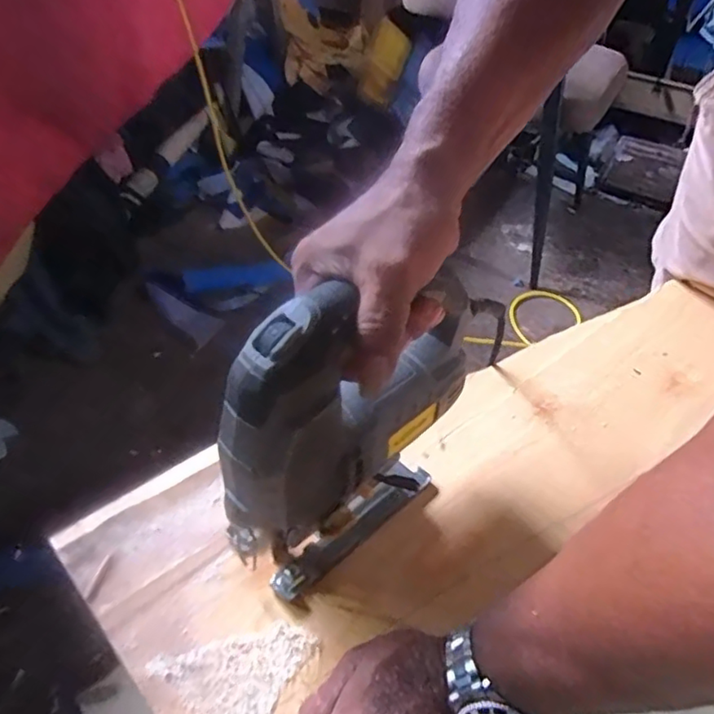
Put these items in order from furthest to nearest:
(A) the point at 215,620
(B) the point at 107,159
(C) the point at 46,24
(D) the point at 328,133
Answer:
(D) the point at 328,133
(B) the point at 107,159
(C) the point at 46,24
(A) the point at 215,620

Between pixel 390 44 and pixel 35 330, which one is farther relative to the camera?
pixel 390 44

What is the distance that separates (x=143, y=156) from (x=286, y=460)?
1.542m

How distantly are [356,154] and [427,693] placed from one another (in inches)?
76.23

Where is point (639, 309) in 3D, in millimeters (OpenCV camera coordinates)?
(309, -52, 653)

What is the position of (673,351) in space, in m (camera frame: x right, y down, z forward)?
(0.323, -0.005, 0.610)

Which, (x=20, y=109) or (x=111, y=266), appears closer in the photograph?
(x=20, y=109)

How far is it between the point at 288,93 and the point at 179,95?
1.603ft

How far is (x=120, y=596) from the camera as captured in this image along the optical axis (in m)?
0.391

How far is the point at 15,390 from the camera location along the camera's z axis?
134.7 cm

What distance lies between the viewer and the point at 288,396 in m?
0.298

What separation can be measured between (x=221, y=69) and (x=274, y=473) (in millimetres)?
1782

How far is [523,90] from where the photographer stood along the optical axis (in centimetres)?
33.3

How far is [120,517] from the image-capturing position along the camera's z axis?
42.8 cm

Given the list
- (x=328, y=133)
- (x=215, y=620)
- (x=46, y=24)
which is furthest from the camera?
(x=328, y=133)

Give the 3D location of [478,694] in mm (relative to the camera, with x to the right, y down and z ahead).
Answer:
(61, 168, 299)

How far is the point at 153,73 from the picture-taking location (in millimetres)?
1519

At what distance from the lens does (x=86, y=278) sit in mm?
1468

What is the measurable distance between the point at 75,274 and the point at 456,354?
1.282 meters

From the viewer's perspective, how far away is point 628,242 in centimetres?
189.7

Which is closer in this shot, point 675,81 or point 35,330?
point 35,330

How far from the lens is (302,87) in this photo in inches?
81.21

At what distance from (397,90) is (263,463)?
2115 millimetres
